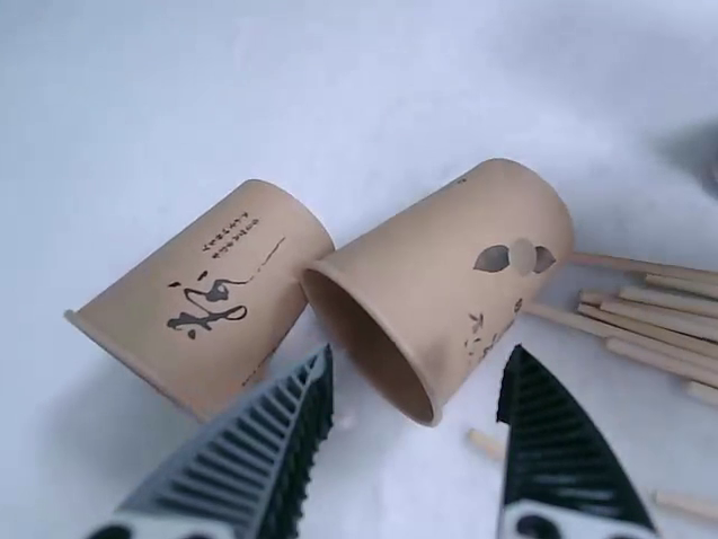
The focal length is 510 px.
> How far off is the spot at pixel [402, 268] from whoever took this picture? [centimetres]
14.5cm
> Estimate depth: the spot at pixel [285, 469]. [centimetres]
9.5cm
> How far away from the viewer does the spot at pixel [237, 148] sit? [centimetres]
24.9cm
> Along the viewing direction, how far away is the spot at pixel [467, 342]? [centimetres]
14.8cm
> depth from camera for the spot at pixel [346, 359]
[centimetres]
20.3cm
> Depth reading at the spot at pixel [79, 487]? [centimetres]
19.8cm
